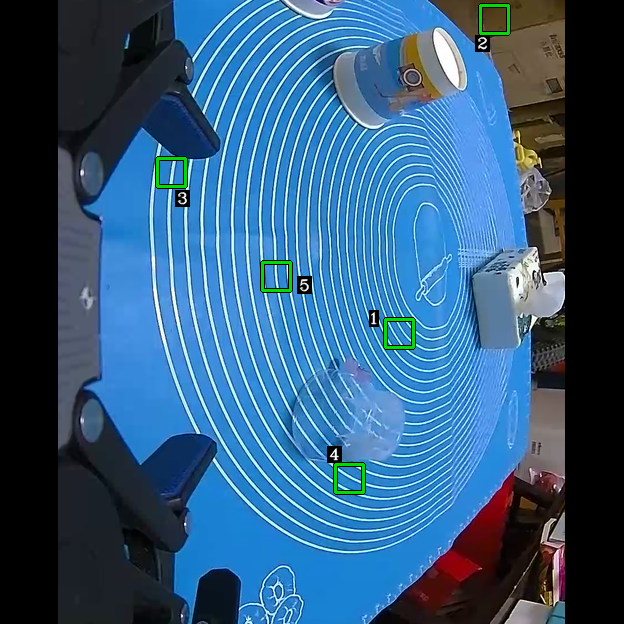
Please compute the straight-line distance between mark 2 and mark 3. 1.077 metres
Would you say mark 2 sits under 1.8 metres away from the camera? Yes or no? yes
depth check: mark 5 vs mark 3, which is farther mark 5
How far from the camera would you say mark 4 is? 0.296 metres
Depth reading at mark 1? 0.341 metres
